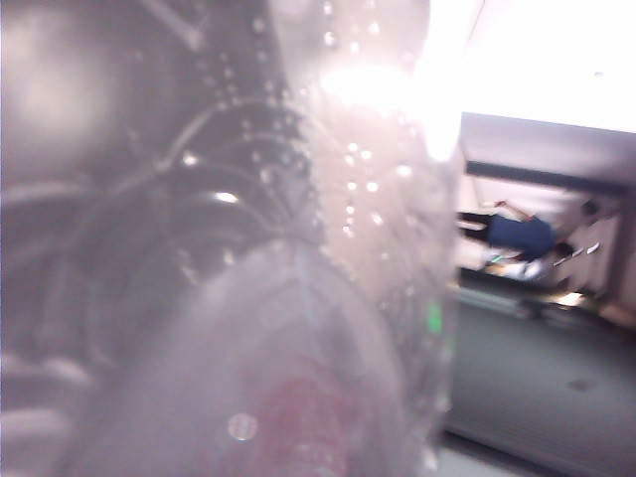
**Question:** How much distance separates the camera from point (x=506, y=103)?
**Answer:** 14.6 ft.

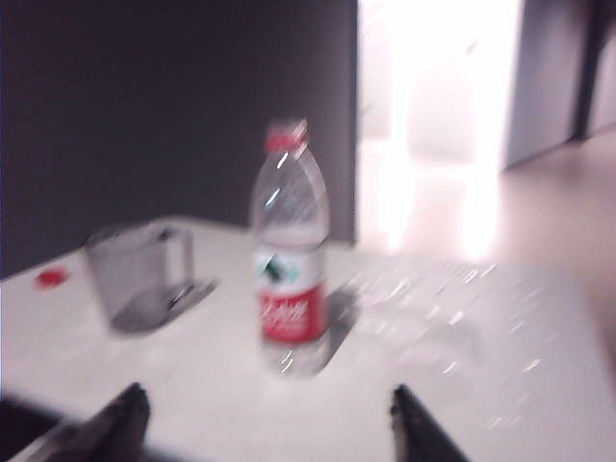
**Question:** How much distance separates the camera from the white table @ (x=480, y=367)?
**Answer:** 1.4 ft.

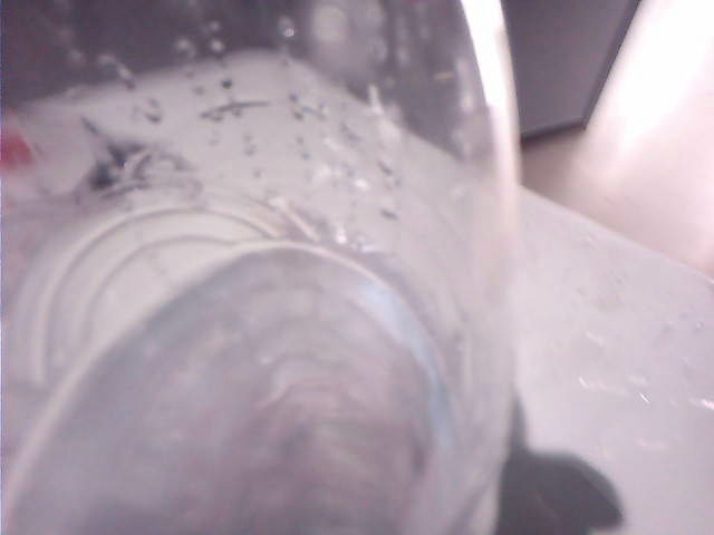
**Question:** How much distance separates the camera from point (x=561, y=516)?
**Answer:** 0.7 ft.

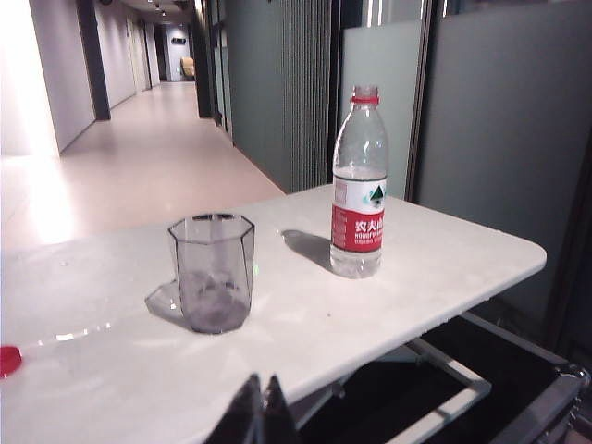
**Question:** How much distance separates the camera from the white table @ (x=445, y=251)?
**Answer:** 2.0 ft.

